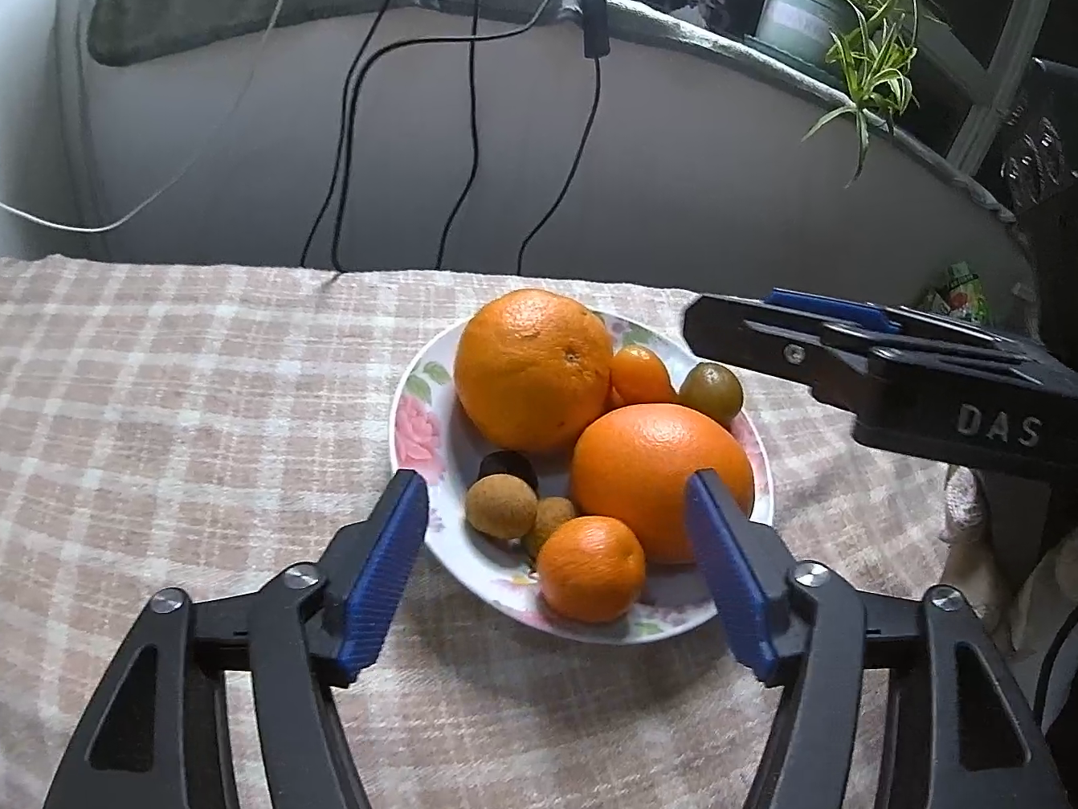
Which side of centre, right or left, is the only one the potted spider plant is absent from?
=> left
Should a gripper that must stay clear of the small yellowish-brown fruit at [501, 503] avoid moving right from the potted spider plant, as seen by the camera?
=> no
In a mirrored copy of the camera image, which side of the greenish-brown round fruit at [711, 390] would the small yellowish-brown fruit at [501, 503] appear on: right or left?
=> right
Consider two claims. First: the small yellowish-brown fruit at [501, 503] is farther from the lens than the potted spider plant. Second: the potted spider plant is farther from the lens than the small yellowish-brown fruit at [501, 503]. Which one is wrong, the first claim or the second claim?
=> the first claim
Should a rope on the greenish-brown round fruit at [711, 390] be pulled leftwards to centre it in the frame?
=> yes
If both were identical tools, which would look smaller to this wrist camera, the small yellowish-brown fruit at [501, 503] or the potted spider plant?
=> the potted spider plant
